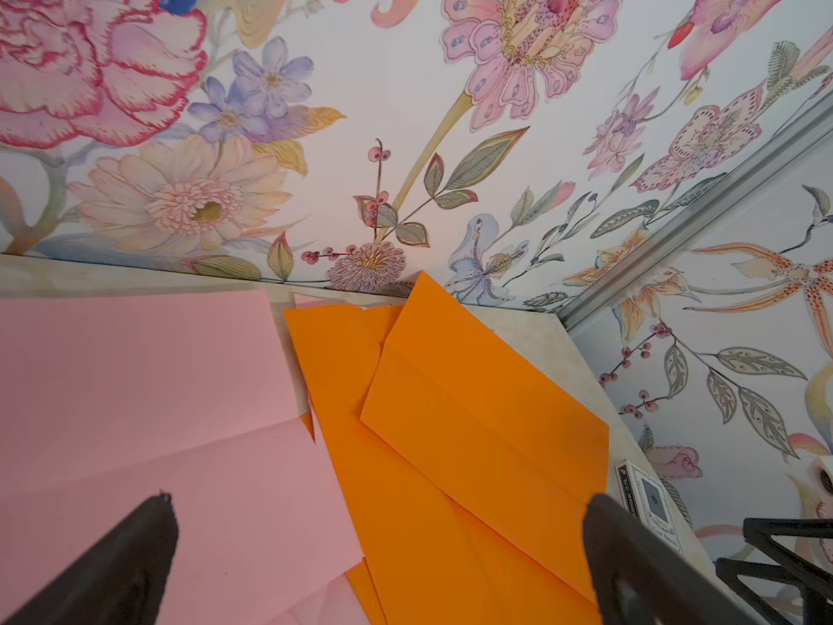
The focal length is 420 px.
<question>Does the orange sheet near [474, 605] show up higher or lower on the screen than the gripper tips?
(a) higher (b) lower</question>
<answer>(b)</answer>
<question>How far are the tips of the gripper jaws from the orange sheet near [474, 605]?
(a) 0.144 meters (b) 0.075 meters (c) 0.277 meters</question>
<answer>(c)</answer>
